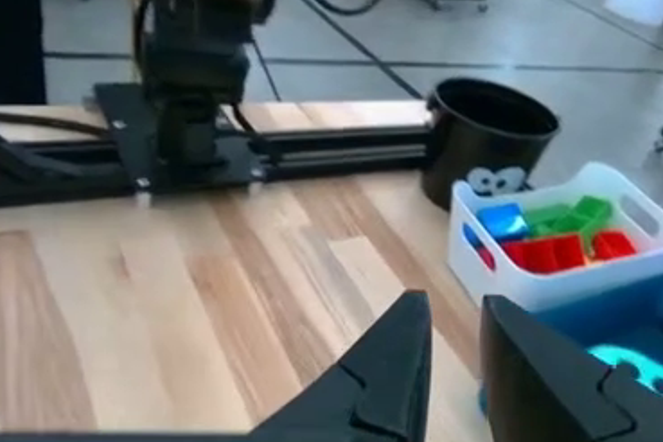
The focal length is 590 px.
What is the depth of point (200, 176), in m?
0.559
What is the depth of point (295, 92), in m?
2.965
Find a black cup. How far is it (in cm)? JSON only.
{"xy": [478, 130], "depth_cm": 59.3}
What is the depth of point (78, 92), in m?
2.385
